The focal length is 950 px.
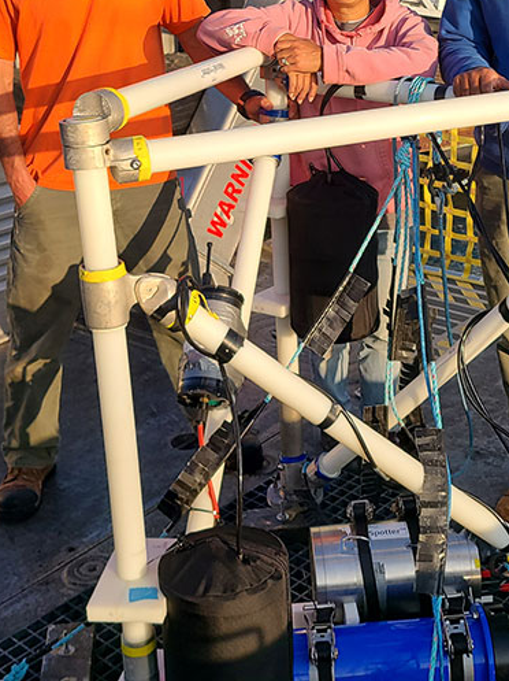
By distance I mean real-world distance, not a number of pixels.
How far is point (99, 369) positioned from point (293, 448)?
1.54m

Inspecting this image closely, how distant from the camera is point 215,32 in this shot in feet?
10.0

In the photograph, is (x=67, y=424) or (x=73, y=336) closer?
(x=67, y=424)

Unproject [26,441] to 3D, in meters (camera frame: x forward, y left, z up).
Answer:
(3.89, 0.87, -0.37)

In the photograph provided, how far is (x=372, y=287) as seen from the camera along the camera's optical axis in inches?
118

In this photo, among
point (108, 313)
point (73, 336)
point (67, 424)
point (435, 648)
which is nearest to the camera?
point (108, 313)

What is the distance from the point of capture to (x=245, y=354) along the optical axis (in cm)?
225

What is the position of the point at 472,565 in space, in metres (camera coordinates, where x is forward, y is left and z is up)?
(2.85, -0.64, -0.65)

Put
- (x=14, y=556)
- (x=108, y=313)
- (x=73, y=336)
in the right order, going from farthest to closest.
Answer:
1. (x=73, y=336)
2. (x=14, y=556)
3. (x=108, y=313)

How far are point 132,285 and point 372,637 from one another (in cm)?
122

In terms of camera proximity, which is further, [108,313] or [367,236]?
[367,236]

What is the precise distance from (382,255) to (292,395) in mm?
960

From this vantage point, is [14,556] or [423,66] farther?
[14,556]

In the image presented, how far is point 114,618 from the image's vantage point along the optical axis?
2.34 metres

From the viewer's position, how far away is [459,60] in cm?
291

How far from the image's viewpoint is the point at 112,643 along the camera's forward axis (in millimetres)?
3138

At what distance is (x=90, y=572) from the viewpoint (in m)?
3.50

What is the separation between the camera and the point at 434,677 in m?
2.57

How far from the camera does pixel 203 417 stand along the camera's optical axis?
2636mm

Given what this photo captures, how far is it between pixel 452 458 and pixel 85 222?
2.32 metres

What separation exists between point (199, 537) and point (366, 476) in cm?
169

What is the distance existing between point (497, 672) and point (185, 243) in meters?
2.01

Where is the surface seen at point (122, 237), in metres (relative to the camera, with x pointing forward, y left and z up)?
(3.66, 0.50, 0.39)
